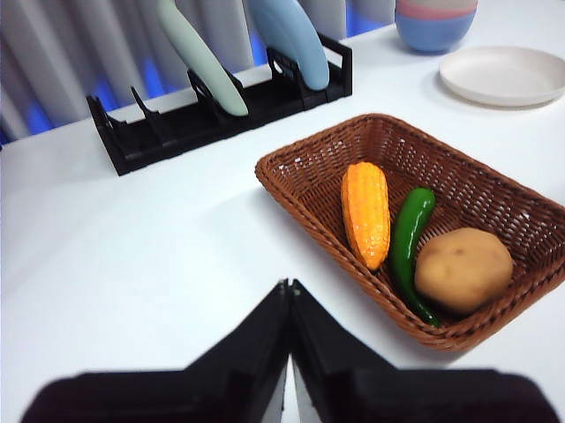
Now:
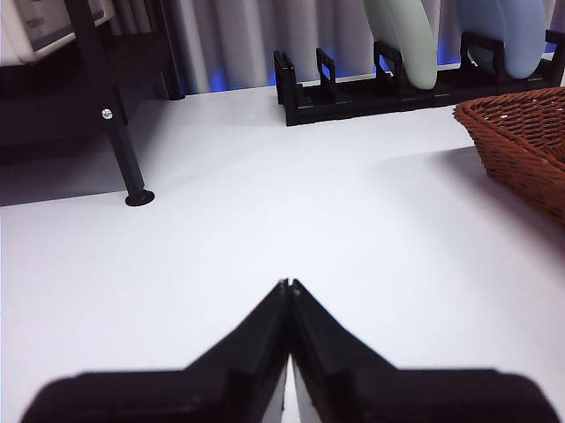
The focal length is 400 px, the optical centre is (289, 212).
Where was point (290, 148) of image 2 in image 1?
[126, 206]
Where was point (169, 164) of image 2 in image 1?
[2, 254]
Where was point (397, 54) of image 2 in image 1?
[207, 90]
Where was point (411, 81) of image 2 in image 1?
[227, 111]
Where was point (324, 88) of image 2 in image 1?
[149, 124]
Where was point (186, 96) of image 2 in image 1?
[4, 146]
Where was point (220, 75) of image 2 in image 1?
[37, 110]
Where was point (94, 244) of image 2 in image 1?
out of view
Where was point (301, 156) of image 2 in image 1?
[137, 215]
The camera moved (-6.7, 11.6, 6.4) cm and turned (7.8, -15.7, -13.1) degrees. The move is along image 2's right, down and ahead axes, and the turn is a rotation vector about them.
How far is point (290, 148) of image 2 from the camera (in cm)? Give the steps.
Same point in image 1: (126, 206)
Lens distortion: small
With the camera's turn undone = (126, 206) rotated by (-7.8, 15.7, 13.1) degrees = (242, 237)
Parallax in y = 237 - 148 = 89 px
Pixels from centre = 237 - 212 = 25 px
Depth = (focal length * move down - pixels from centre * move ahead) / parallax = (400 * 11.6 - 25 * 6.4) / 89 = (4640 - 160) / 89 = 4480 / 89 = 50.3 cm
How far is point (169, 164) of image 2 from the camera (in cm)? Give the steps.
Same point in image 1: (2, 254)
Lens distortion: small
With the camera's turn undone = (2, 254) rotated by (-7.8, 15.7, 13.1) degrees = (133, 253)
Parallax in y = 253 - 164 = 89 px
Pixels from centre = 253 - 212 = 41 px
Depth = (focal length * move down - pixels from centre * move ahead) / parallax = (400 * 11.6 - 41 * 6.4) / 89 = (4640 - 262.4) / 89 = 4377.6 / 89 = 49.2 cm
